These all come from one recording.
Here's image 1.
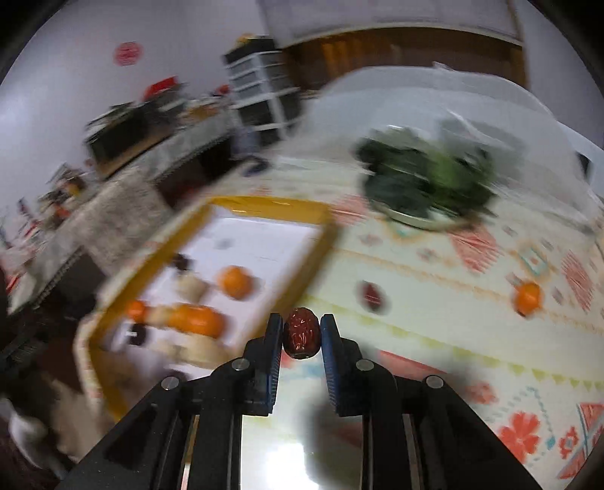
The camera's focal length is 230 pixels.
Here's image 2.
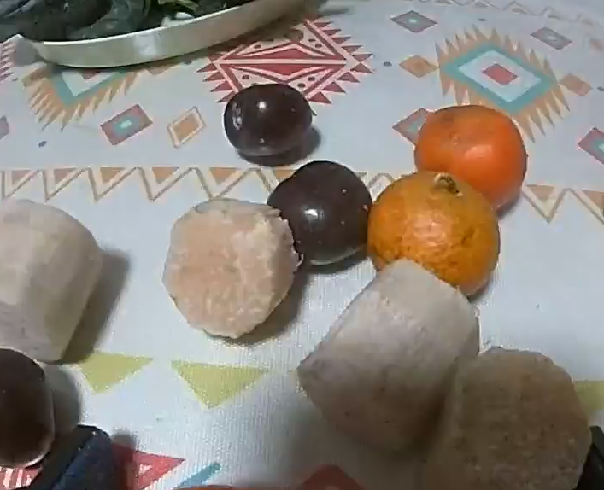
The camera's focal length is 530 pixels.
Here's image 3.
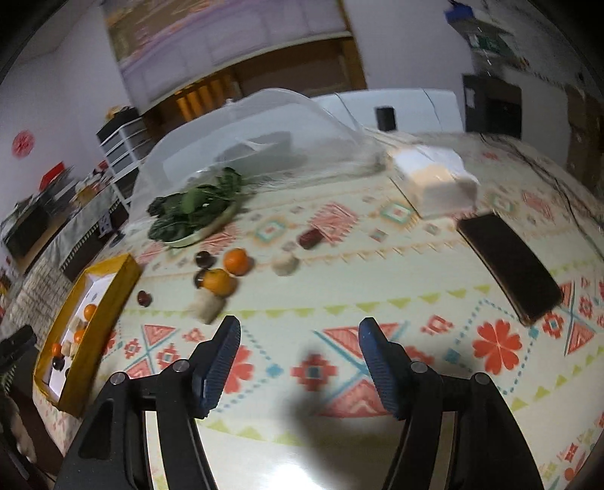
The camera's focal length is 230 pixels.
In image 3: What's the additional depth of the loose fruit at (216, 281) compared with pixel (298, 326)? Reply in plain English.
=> Looks like 3.6 cm.
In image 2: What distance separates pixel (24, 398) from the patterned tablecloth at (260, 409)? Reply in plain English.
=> Somewhere around 5.5 cm.
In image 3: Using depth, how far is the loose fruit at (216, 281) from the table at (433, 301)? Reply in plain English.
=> Roughly 22.2 cm.
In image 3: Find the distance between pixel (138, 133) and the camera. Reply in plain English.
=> Somewhere near 114.1 cm.
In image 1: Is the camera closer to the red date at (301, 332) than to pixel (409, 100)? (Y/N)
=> Y
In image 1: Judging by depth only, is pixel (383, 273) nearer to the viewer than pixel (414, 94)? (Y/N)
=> Y
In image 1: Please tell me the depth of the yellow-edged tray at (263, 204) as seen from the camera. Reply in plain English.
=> Around 31.9 cm.
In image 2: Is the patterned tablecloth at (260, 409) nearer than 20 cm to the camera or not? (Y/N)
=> Y
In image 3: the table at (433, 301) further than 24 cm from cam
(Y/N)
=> N
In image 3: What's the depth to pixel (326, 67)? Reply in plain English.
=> Approximately 103.3 cm.
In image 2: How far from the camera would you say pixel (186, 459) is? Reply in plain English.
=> Roughly 11.1 cm from the viewpoint.
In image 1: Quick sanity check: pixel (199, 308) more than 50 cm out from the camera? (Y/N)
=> N
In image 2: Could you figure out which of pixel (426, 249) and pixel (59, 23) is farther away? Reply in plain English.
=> Looks like pixel (59, 23).
